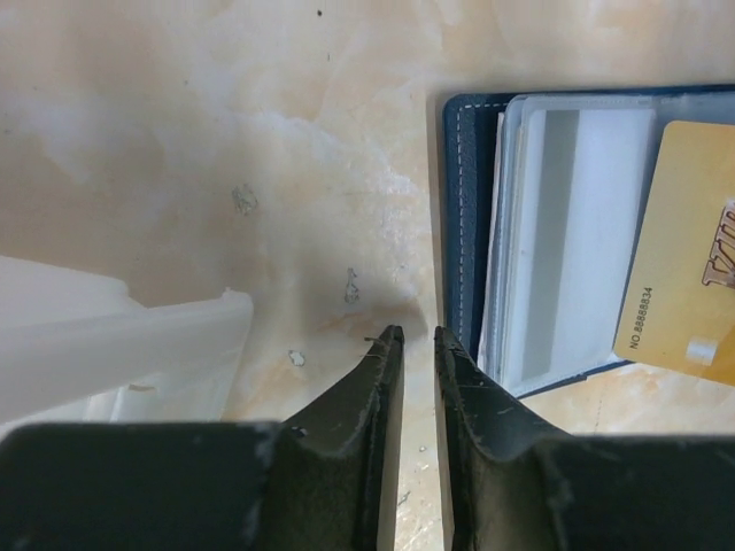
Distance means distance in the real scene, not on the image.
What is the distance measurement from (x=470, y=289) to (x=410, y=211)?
0.099 feet

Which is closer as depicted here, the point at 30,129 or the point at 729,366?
the point at 30,129

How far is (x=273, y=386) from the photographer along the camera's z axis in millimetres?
146

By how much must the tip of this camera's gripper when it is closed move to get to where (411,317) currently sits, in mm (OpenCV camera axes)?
(-2, -6, 5)

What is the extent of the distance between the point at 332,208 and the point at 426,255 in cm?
3.2

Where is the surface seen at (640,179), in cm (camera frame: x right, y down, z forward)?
(8.9, -3.1, 15.3)

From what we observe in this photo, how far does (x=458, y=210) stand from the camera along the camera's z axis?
0.142 metres

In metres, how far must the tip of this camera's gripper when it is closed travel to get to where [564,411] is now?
0.079

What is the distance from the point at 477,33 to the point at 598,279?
87 millimetres

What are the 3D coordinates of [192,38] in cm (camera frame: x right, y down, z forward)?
(-4.0, -5.4, 11.7)

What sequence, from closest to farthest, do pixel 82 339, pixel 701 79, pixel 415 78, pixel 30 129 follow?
pixel 82 339 < pixel 30 129 < pixel 415 78 < pixel 701 79

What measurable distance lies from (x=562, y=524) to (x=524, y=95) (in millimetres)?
122

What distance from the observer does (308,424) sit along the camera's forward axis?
8.0 centimetres

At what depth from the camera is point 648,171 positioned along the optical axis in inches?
6.06

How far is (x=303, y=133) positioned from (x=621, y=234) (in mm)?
107

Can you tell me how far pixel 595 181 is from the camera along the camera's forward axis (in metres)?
0.146

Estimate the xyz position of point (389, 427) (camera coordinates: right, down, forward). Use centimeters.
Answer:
(0.4, 2.9, 9.3)

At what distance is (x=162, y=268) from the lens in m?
0.128

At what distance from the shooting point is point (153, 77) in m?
0.117

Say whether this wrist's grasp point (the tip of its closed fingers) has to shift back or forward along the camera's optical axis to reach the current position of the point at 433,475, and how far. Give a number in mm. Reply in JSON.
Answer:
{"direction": "forward", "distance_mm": 25}

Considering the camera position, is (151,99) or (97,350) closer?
(97,350)

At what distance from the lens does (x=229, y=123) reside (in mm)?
124

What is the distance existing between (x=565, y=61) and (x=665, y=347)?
102 mm

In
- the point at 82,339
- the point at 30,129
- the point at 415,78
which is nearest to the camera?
the point at 82,339

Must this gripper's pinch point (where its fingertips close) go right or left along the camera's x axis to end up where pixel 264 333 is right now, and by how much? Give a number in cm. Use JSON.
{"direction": "left", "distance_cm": 4.3}

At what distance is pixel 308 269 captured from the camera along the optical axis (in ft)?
0.457

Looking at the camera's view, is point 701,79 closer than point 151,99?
No
